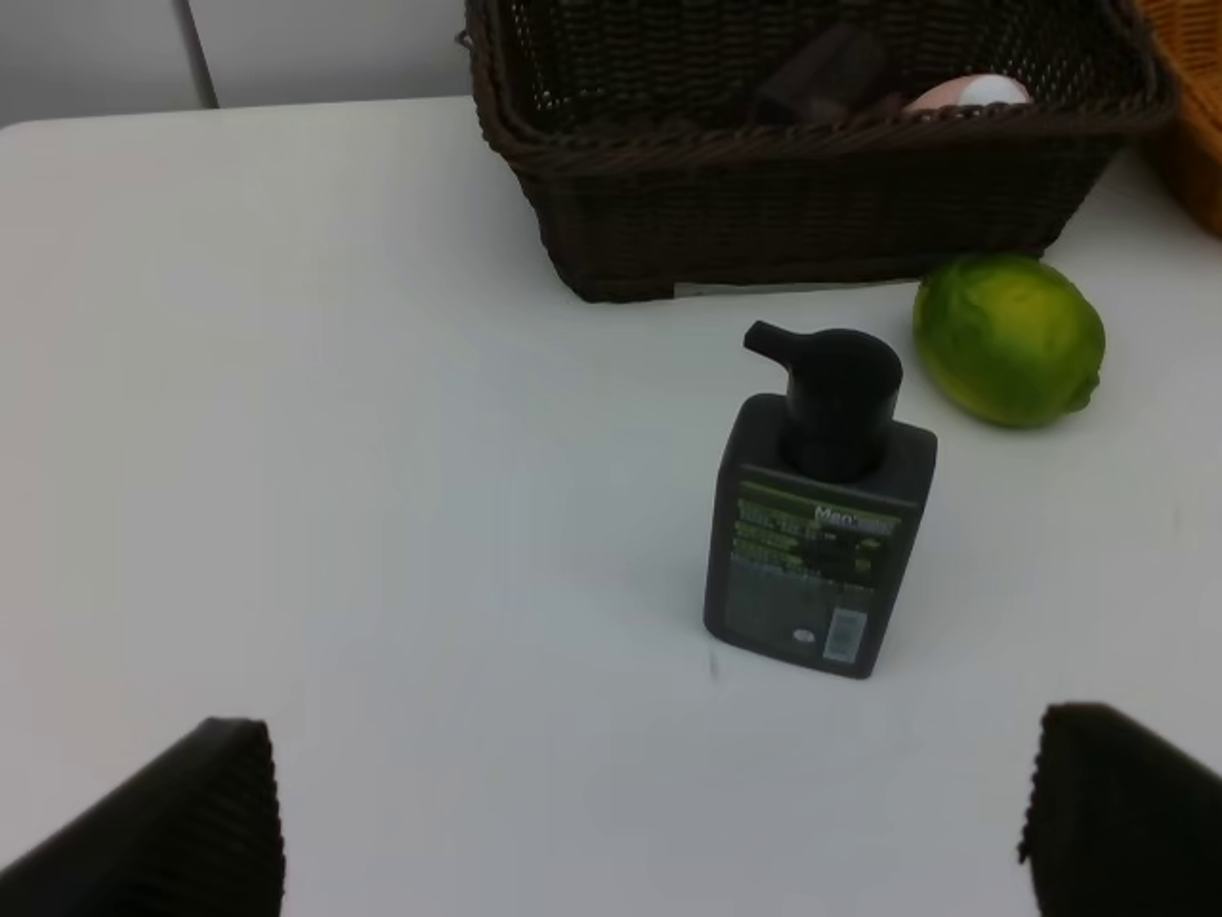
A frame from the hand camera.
Prompt: For a two-finger grasp, how wide is the dark bottle at (825, 482) in meters? No need to be exact.
Response: roughly 0.06 m

Prompt: How far back from the lens is the dark bottle at (825, 482) in meters? No need to be exact.
Response: roughly 0.35 m

